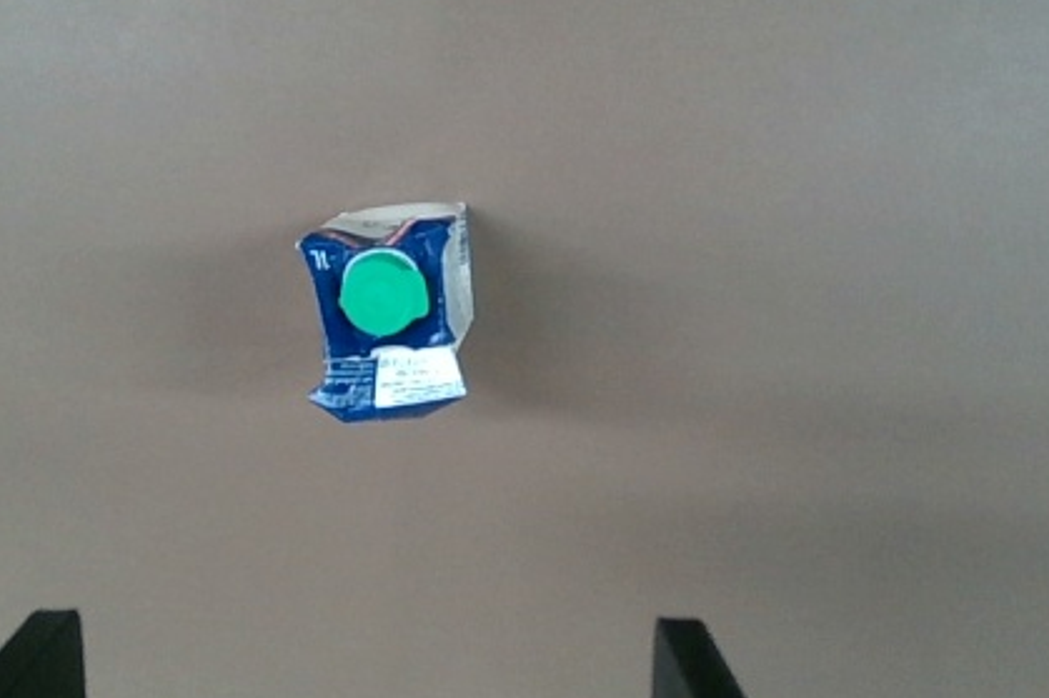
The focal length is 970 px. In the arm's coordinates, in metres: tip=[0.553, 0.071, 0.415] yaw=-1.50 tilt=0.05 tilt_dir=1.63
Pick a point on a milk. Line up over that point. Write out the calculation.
Milk: pixel (386, 313)
Where the gripper would land: (437, 375)
Offset right in the image ≈ -0.018 m
Offset up in the image ≈ 0.025 m
Image right, in the arm's axes = (cos(yaw), sin(yaw)) = (cos(-1.50), sin(-1.50)) = (0.071, -0.997)
Image up, in the arm's axes = (-sin(yaw), cos(yaw)) = (0.997, 0.071)
Move = offset right × image right + offset up × image up = -0.018 × (0.071, -0.997) + 0.025 × (0.997, 0.071) = (0.024, 0.020) m
Goal = tip + move = (0.553, 0.071) + (0.024, 0.020) = (0.577, 0.091) m
Length of the move = √(0.024² + 0.020²) = 0.031 m
Lined up before the move (within 0.02 m)? 0.031 ≥ 0.02, so no
